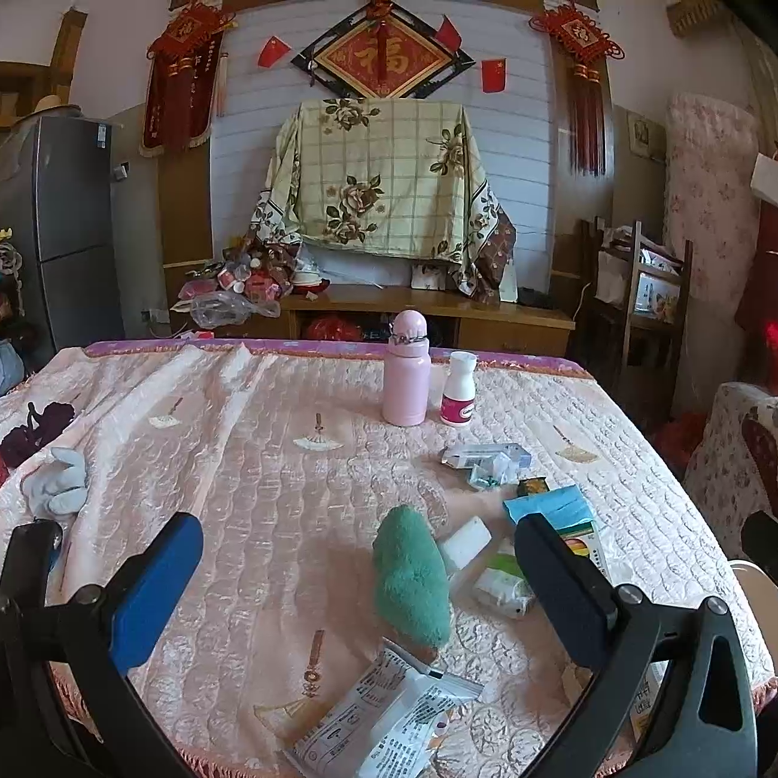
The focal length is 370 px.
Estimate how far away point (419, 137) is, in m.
1.27
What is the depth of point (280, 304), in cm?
149.1
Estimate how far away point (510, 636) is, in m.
0.25
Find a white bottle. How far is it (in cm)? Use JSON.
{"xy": [458, 390], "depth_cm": 52.7}
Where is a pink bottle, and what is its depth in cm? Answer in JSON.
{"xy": [408, 349], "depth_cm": 49.5}
